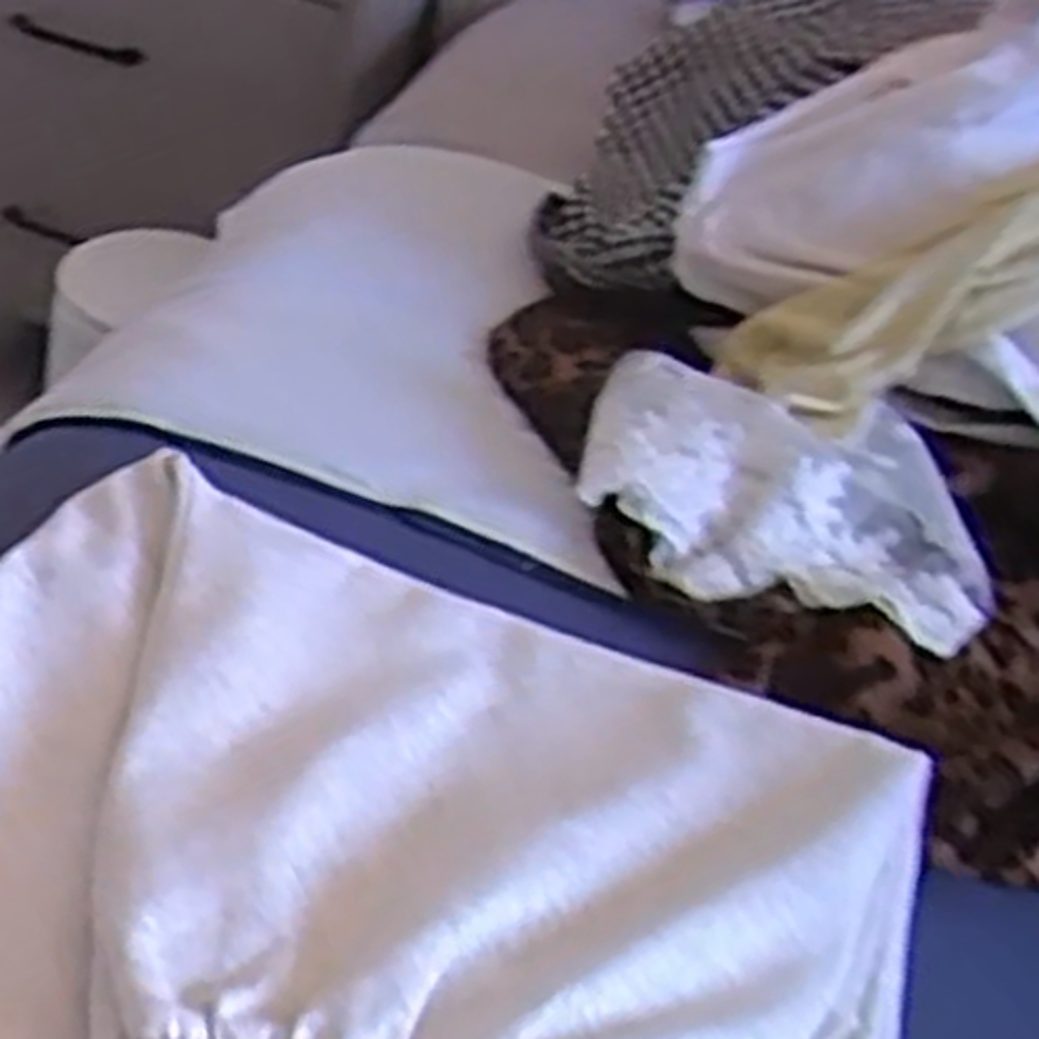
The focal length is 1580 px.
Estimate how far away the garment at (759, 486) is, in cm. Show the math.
Edge pixels: (577, 470), (986, 563)
Real size ≈ 17.1 cm
Size in pixels = √((986 - 577)² + (563 - 470)²) = 419 px
Distance = focal length · real size / size in pixels = 1580 · 17.1 / 419 = 64.5 cm
